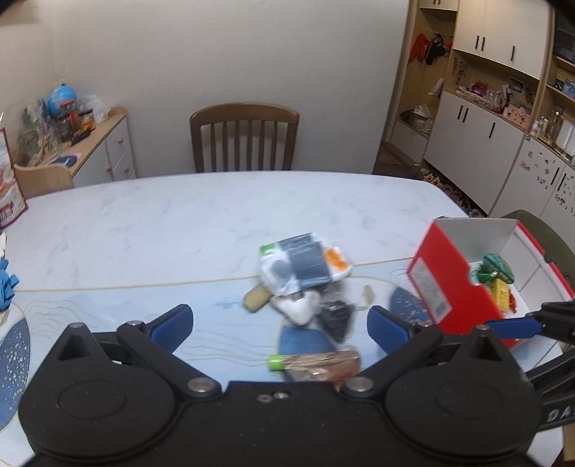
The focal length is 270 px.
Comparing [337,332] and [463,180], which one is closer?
[337,332]

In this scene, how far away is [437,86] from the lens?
196.2cm

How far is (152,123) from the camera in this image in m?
0.993

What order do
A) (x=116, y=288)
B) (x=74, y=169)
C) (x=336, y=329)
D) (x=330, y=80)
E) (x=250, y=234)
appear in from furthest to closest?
1. (x=330, y=80)
2. (x=74, y=169)
3. (x=250, y=234)
4. (x=116, y=288)
5. (x=336, y=329)

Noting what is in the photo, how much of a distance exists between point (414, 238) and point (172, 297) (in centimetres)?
43.3

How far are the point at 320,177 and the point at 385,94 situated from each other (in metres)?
0.937

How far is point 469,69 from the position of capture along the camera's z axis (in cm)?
172.4

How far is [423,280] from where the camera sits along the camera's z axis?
1.172 feet

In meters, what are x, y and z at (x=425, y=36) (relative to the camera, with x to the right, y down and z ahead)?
(1.599, -2.326, 1.963)

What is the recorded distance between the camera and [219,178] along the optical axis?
558mm

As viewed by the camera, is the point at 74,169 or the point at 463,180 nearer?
the point at 74,169

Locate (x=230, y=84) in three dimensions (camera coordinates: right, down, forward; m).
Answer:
(-0.217, -0.682, 0.980)

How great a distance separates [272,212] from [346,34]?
1034 millimetres

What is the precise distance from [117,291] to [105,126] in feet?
2.642

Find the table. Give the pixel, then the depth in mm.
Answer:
(144, 223), 433 mm

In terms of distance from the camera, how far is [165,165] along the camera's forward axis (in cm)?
114.9

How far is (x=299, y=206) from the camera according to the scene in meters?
0.507

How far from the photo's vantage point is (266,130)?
1.094 m
